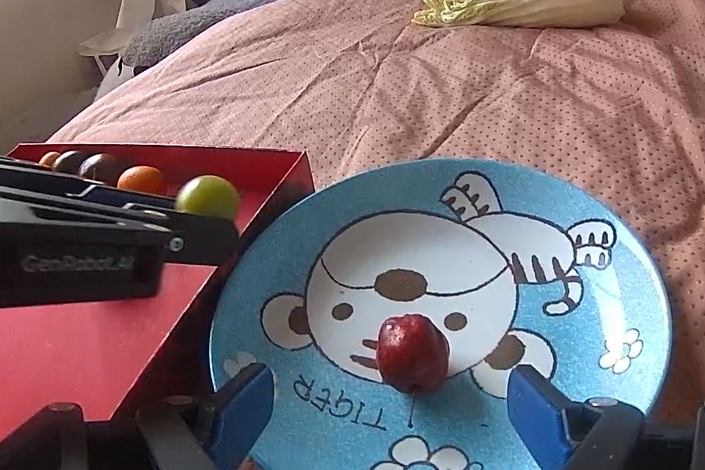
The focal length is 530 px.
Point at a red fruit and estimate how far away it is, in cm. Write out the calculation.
Location: (413, 351)
Opposite edges: (412, 314), (412, 394)
Size in the image = 394 - 314 = 80 px
Actual size ≈ 3.4 cm
Depth = focal length × actual size / size in the image = 530 × 3.4 / 80 = 22.5 cm
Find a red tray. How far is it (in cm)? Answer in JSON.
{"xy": [8, 361], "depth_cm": 25.6}
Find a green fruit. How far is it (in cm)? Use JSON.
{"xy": [208, 194], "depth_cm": 20.3}
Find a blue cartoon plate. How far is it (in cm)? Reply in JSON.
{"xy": [512, 258], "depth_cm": 27.3}
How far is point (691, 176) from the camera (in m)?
0.29
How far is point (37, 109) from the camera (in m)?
1.03
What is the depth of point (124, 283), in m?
0.12
